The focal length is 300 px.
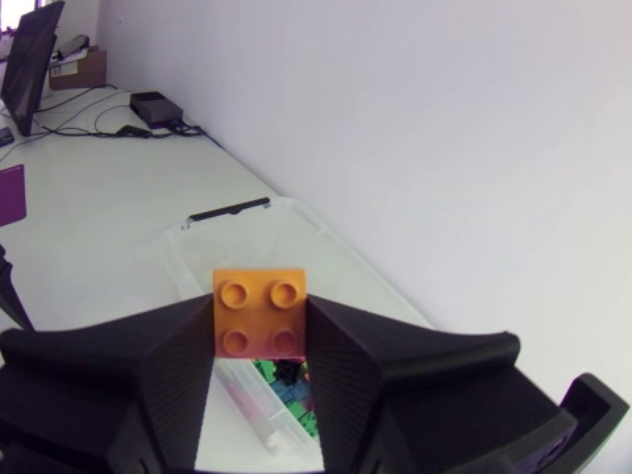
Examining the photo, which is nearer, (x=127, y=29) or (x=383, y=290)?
(x=383, y=290)

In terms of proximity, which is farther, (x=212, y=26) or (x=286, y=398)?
(x=212, y=26)

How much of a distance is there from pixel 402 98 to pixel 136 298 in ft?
1.784

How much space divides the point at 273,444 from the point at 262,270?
0.974ft

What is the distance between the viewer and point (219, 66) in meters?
0.731

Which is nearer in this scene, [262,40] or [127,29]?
[262,40]

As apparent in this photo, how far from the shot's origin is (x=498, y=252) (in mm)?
442

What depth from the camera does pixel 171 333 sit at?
54 mm

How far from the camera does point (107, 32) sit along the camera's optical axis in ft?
4.263

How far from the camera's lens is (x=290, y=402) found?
327 millimetres

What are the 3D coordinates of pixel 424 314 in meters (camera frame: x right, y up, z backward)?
(0.226, -0.157, -0.575)

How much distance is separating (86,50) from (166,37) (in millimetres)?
411

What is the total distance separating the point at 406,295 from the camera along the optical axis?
59.1 cm

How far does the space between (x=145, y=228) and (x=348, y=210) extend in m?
0.407

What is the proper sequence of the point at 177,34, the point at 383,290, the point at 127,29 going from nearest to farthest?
1. the point at 383,290
2. the point at 177,34
3. the point at 127,29

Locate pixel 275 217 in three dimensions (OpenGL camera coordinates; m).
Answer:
(-0.052, 0.025, -0.387)

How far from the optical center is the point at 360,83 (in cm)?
50.5

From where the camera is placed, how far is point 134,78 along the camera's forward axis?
114.0 centimetres

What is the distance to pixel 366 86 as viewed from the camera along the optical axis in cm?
49.9

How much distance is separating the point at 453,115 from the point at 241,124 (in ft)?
1.798

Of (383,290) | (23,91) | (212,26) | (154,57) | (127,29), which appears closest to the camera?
(383,290)

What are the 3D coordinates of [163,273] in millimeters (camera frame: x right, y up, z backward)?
(-244, -62, -439)
